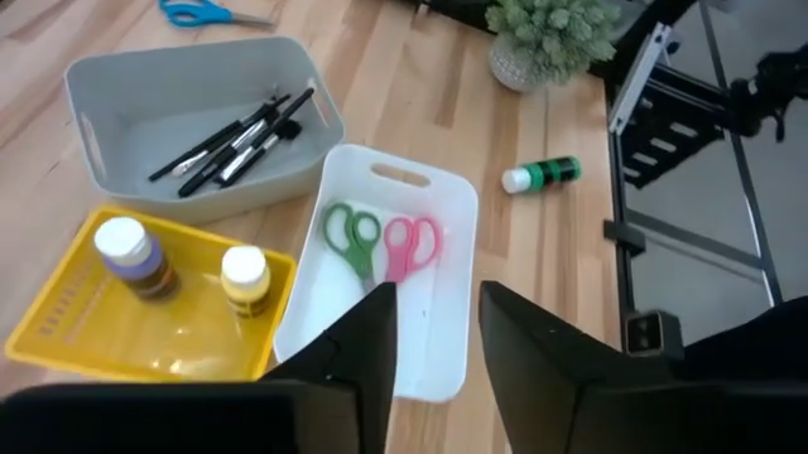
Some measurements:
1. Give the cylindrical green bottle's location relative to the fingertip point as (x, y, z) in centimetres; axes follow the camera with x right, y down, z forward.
(12.7, -8.0, 36.0)
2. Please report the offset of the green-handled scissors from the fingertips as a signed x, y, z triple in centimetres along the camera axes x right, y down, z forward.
(-5.7, 0.3, 28.4)
